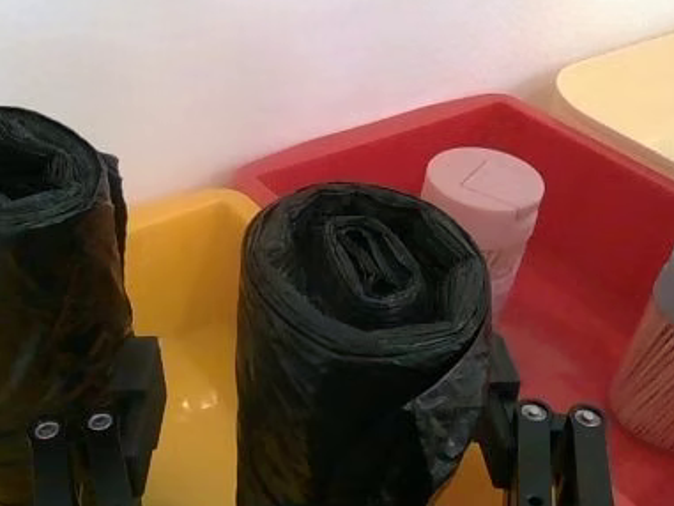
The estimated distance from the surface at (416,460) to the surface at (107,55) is 0.193 m.
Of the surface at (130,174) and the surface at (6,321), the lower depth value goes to the surface at (6,321).
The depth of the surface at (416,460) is 0.131 m.
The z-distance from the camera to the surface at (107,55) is 0.254 m.
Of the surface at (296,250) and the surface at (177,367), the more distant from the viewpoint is the surface at (177,367).
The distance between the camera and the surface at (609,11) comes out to 0.467 m.
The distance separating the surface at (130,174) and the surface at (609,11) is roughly 0.341 m.
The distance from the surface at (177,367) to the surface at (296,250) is 0.203 m.
